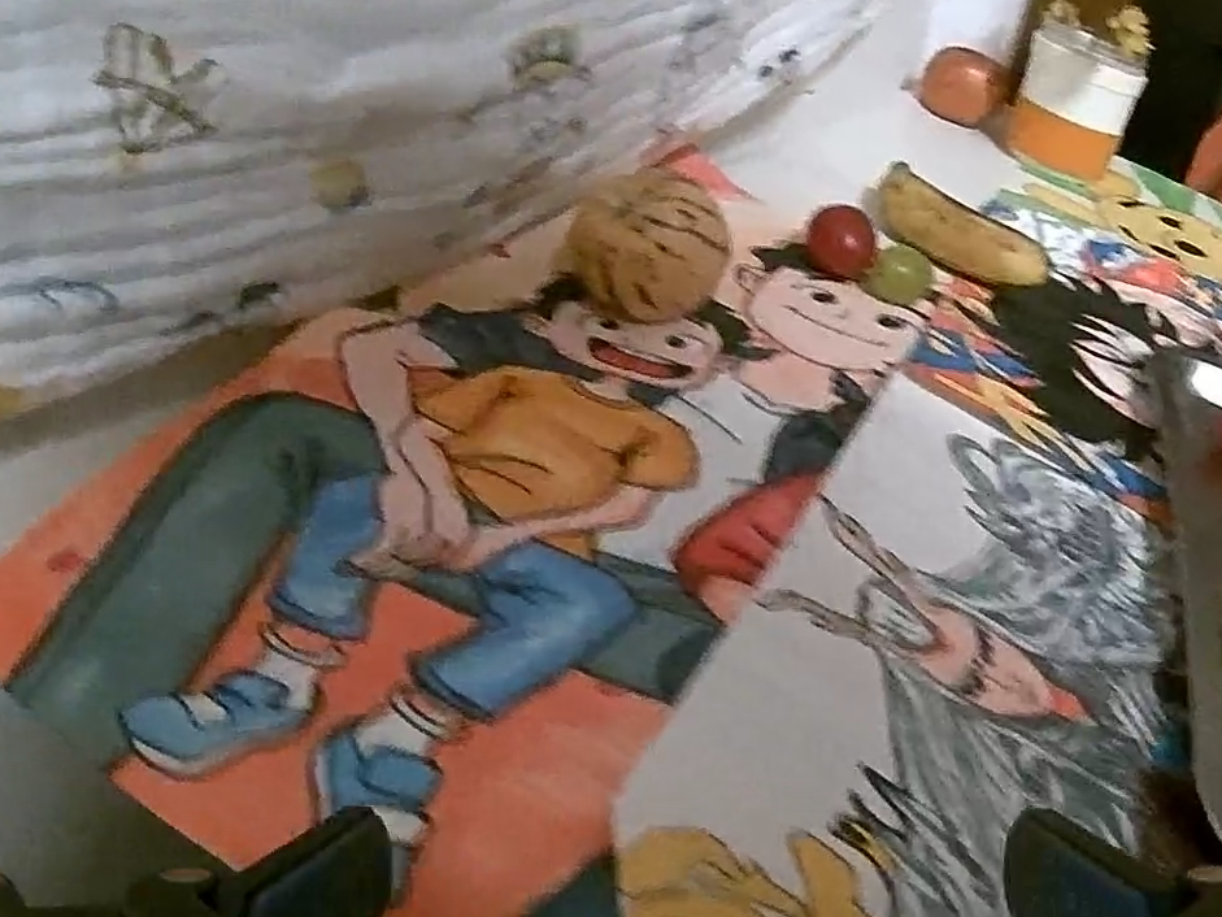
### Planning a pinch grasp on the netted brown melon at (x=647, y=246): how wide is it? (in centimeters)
Maybe 5.5 cm.

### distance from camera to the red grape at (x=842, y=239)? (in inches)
Looks like 14.7 in.

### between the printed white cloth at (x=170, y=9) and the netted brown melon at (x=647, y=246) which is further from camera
The netted brown melon sits farther back.

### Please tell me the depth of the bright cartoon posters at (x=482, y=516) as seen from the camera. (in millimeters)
I'd estimate 235 mm.

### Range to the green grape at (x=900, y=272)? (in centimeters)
Maybe 37.0 cm.

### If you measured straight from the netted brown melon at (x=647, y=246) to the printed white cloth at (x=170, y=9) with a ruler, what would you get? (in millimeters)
About 169 mm.

